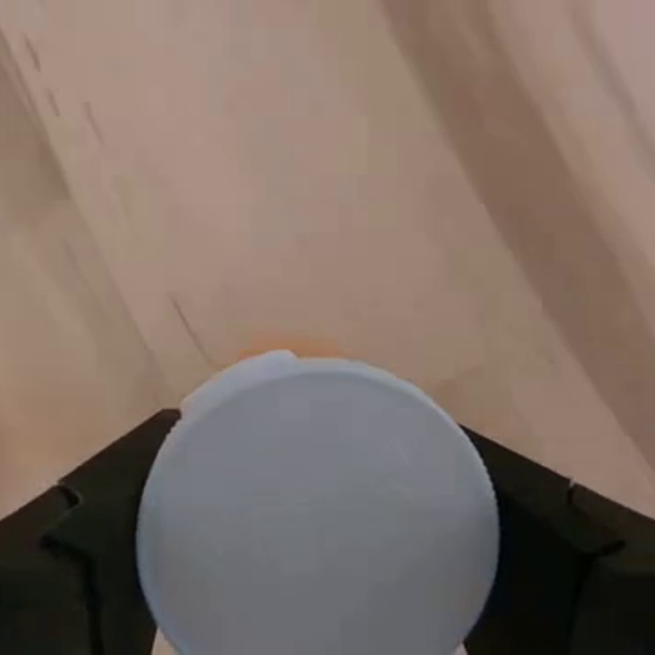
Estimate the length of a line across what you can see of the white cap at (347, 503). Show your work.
Real size ~ 4.1 cm
Endpoints: (142, 503), (493, 503)
Size in pixels = 493 - 142 = 351 px
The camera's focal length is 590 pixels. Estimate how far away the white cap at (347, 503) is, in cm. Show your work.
Distance = focal length * real size / size in pixels = 590 * 4.1 / 351 = 6.9 cm
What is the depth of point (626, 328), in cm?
17.7
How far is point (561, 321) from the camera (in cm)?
17.8
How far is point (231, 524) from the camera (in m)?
0.068
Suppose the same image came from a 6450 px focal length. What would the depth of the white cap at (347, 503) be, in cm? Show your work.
Distance = focal length * real size / size in pixels = 6450 * 4.1 / 351 = 75.3 cm
